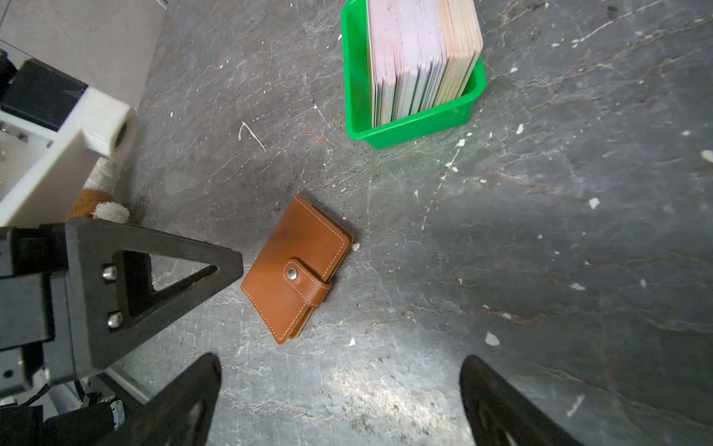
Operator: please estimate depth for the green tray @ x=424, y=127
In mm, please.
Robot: 189
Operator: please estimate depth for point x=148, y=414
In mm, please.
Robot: 66
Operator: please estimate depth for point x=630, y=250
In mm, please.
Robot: 137
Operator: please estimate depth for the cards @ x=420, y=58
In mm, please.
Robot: 162
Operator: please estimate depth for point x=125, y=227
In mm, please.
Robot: 123
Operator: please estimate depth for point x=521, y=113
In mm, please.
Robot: 176
